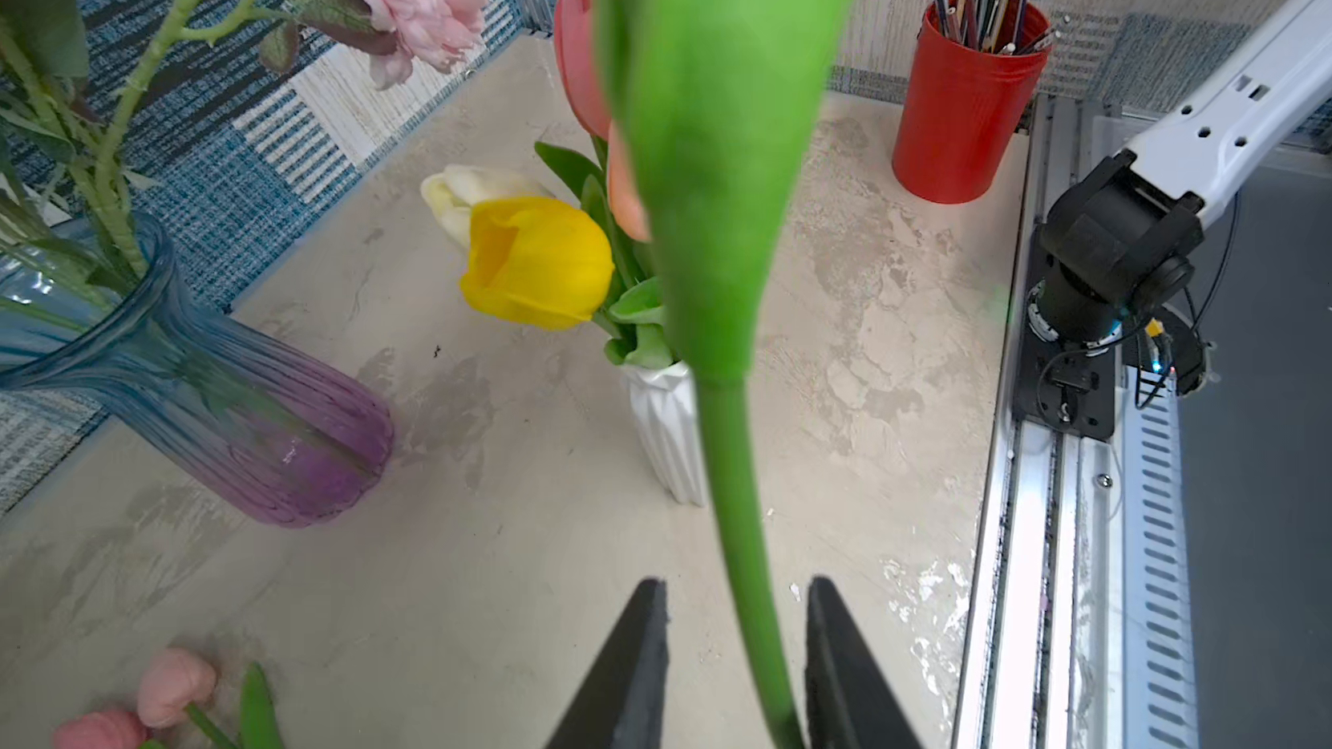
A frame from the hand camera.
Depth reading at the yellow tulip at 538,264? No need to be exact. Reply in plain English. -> From the lens, the yellow tulip at 538,264 is about 5 inches away.
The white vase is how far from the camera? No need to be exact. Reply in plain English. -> Looking through the camera, the white vase is about 11 inches away.
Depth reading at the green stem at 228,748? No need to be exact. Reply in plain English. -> The z-distance from the camera to the green stem at 228,748 is 13 inches.
